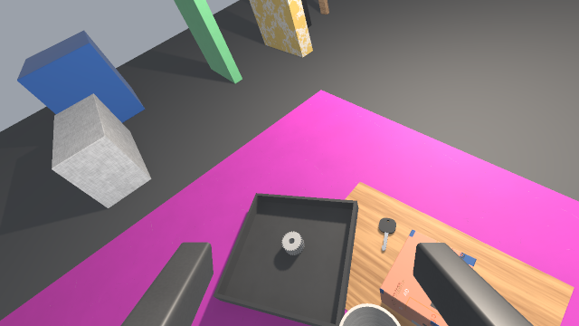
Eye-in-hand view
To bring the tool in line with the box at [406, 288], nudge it right.
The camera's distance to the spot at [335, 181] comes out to 55 cm.
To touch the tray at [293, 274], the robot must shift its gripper 0 cm to the left, 22 cm down and 29 cm forward.
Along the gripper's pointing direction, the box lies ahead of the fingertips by 18 cm.
